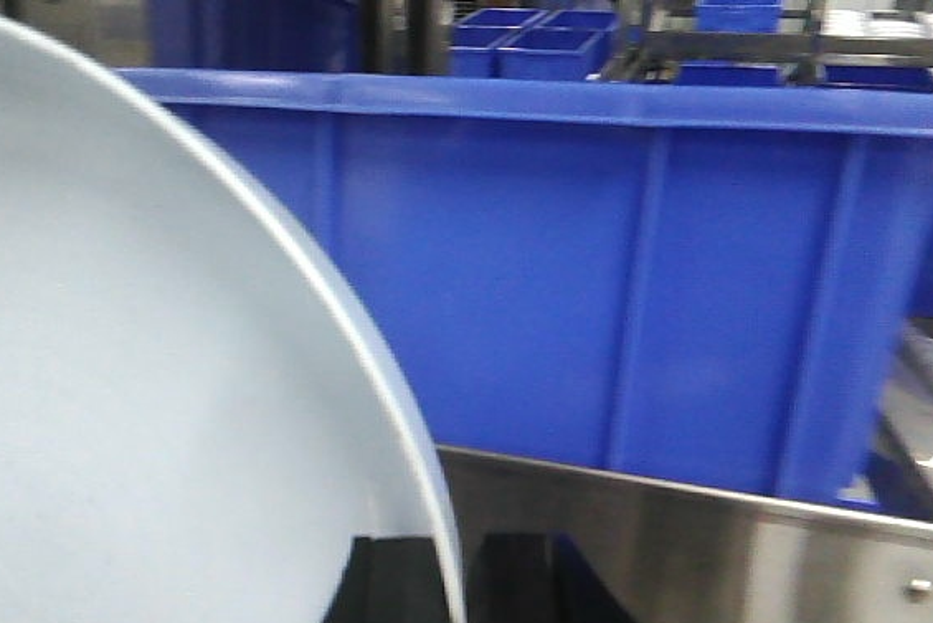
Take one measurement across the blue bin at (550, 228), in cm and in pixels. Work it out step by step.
Actual size ~ 15.5 cm
Edge pixels: (543, 456), (555, 84)
Size in pixels = sqrt((555 - 543)**2 + (456 - 84)**2) = 372 px
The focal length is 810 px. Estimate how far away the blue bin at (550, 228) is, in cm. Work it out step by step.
Depth = focal length * actual size / size in pixels = 810 * 15.5 / 372 = 33.8 cm
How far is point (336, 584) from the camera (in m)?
0.137
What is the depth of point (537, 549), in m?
0.107
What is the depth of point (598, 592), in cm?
9.7
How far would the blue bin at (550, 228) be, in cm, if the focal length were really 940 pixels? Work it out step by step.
Depth = focal length * actual size / size in pixels = 940 * 15.5 / 372 = 39.2 cm
